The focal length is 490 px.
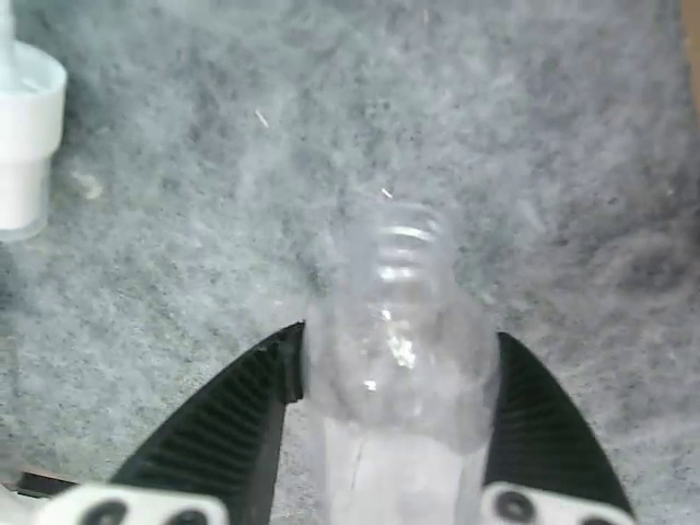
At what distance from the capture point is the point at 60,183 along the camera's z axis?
0.13m

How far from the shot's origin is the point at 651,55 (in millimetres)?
106

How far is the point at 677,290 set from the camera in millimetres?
136

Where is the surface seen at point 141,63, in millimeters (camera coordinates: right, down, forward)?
(-51, -47, 116)

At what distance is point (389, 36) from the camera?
11.0 cm

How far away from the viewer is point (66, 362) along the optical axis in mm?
167

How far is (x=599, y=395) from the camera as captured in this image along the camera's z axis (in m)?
0.15

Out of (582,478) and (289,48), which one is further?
(289,48)

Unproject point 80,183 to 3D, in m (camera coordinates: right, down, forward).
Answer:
(-0.075, -0.021, 0.132)

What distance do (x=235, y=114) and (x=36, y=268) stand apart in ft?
0.27

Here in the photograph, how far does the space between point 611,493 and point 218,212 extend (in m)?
0.11

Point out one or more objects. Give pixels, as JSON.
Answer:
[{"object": "uncapped bottle", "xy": [400, 273]}]

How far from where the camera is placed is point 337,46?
112mm

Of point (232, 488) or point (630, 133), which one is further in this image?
point (630, 133)

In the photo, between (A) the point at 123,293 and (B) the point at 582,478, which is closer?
(B) the point at 582,478

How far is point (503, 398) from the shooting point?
4.05 inches

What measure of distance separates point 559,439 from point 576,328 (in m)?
0.06

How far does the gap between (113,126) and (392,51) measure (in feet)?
0.23
